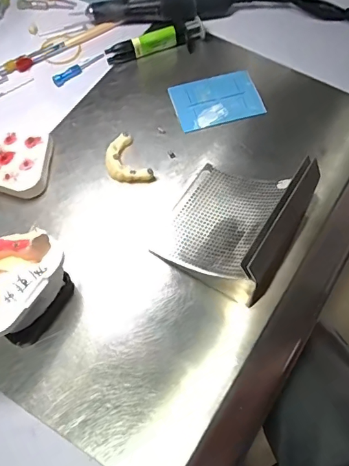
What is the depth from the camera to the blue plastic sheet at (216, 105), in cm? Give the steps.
Edges: (175, 112), (258, 91)
Real span across the view ≈ 8.4 cm
Span in the image = √((258 − 175)² + (112 − 91)²) = 86 px
Focal length ≈ 420 px
Depth = focal length × real span / span in the image = 420 × 8.4 / 86 = 41.0 cm
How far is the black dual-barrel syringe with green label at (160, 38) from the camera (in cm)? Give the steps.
Edges: (105, 56), (203, 26)
Real span across the view ≈ 10.5 cm
Span in the image = √((203 − 105)² + (56 − 26)²) = 102 px
Depth = focal length × real span / span in the image = 420 × 10.5 / 102 = 43.2 cm
